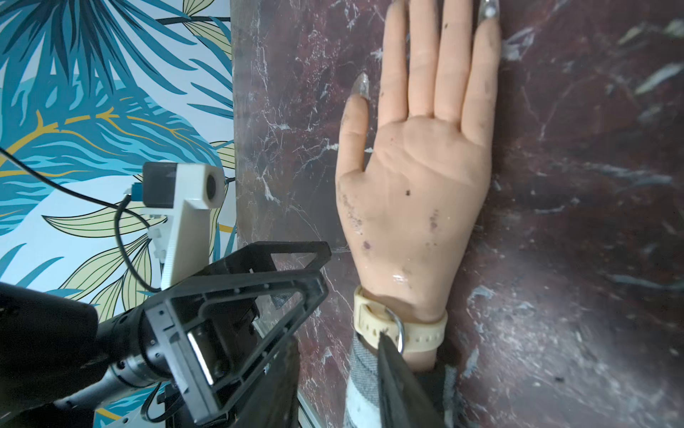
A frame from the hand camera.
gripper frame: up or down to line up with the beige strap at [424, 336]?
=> Down
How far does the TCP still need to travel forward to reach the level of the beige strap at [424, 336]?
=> ~2.4 centimetres
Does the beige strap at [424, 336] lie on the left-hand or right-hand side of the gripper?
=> Right
